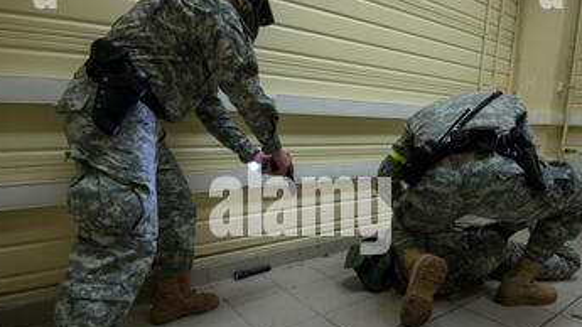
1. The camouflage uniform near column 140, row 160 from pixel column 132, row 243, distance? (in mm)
~233 mm
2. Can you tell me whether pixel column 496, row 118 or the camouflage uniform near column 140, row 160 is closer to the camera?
The camouflage uniform near column 140, row 160
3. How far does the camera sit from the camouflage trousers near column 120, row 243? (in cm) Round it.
~118 cm
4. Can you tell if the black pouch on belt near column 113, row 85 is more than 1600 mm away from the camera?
No
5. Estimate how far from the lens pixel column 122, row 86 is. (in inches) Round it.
~46 in
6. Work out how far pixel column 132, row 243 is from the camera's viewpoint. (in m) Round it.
~1.19 m
